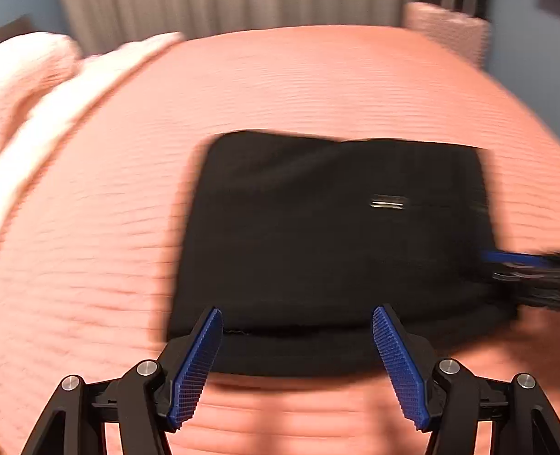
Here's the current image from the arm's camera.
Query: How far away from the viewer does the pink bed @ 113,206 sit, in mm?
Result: 333
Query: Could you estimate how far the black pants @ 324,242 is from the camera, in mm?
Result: 253
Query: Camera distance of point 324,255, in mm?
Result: 245
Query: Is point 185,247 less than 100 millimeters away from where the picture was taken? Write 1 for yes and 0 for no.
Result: 0
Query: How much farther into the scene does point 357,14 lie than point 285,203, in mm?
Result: 1055
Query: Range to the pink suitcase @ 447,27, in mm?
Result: 1049
